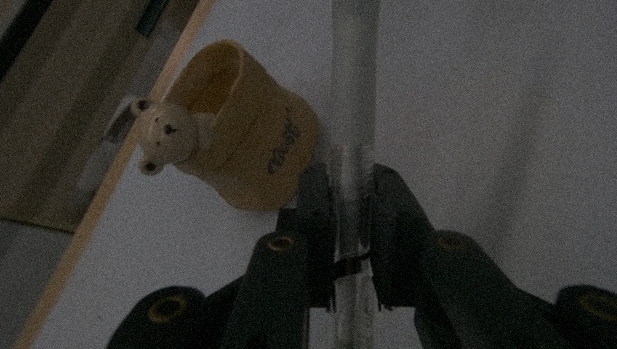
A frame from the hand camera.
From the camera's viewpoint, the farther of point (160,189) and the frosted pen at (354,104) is point (160,189).
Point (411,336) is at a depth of 15 centimetres.
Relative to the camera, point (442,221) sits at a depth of 16 centimetres.
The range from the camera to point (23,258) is 113 centimetres.
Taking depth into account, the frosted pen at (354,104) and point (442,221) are 10 centimetres apart.
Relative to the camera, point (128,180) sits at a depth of 36 centimetres.
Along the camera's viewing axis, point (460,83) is 18 centimetres out.
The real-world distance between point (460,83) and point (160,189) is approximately 27 centimetres.
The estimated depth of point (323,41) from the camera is 26 centimetres.
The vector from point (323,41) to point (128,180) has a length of 26 centimetres.
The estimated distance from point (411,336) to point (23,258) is 144 centimetres.
